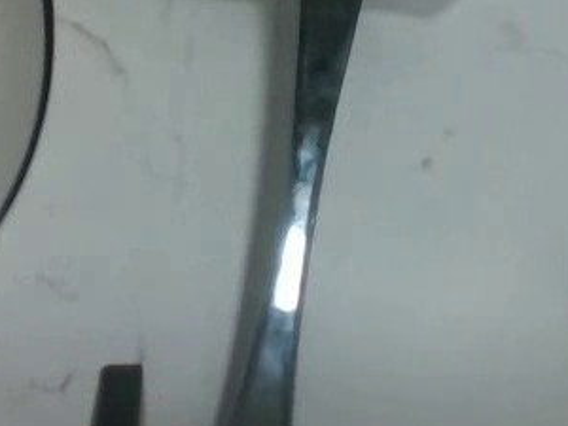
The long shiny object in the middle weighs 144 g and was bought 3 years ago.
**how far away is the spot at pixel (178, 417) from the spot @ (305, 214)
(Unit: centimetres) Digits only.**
6.6

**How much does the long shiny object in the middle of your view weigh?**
144 g

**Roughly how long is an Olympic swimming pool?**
50 metres

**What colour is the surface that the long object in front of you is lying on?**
The surface is whitish-grey with faint darker marks.

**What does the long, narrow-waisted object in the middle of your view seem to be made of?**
It seems to be made of shiny metal.

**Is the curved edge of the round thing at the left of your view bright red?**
No, the curved edge at the left is black, not red.

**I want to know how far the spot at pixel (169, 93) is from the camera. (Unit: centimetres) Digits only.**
29.3

